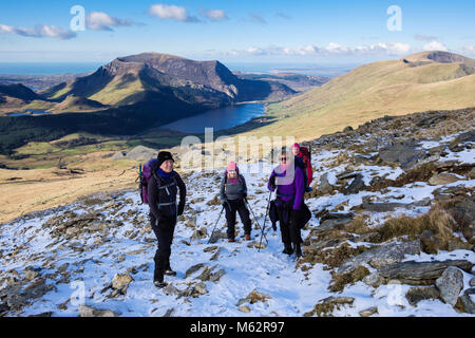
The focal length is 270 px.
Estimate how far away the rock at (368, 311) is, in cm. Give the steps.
Edge pixels: (359, 315), (377, 309)
True size: about 37.1 cm
Size in the image = sqrt((377 - 359)^2 + (315 - 309)^2) = 19 px
Depth = focal length * true size / size in the image = 270 * 37.1 / 19 = 527.2 cm
